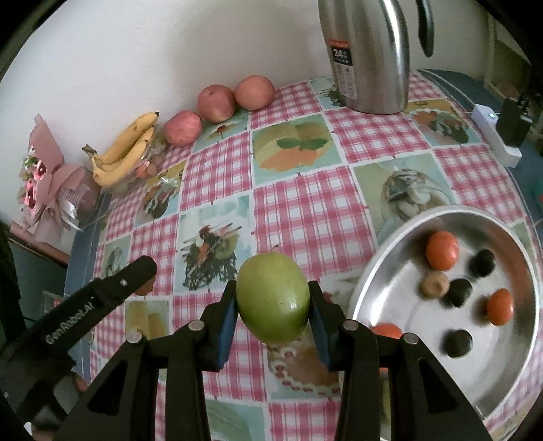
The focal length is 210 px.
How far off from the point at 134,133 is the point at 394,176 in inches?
18.19

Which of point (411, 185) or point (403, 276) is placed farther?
point (411, 185)

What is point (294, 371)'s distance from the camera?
163mm

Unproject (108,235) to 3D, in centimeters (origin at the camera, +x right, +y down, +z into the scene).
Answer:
(-36.3, 0.6, 36.3)

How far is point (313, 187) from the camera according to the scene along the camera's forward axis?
0.762 feet

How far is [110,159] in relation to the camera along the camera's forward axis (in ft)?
1.129

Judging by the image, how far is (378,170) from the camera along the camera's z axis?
21.1cm

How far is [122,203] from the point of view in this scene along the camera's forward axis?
1.265 ft

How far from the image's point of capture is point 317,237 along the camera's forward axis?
20.8cm

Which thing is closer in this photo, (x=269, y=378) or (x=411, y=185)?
(x=269, y=378)

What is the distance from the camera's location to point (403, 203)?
0.187 meters

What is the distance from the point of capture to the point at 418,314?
0.472ft

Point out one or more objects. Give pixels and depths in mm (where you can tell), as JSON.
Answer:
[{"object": "round shiny metal bowl", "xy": [509, 390]}, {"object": "large oval green fruit", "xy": [273, 299], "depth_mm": 92}, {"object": "tall stainless-steel thermos jug", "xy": [370, 58]}, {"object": "tabletop", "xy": [305, 204], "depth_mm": 227}]

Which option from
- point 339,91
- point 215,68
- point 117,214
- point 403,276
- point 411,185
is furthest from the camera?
point 117,214

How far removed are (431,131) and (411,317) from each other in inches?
9.78

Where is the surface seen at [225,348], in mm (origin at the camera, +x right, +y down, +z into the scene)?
(-18, 48, 75)

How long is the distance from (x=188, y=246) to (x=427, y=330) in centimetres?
29.2

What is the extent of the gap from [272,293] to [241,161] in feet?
0.778
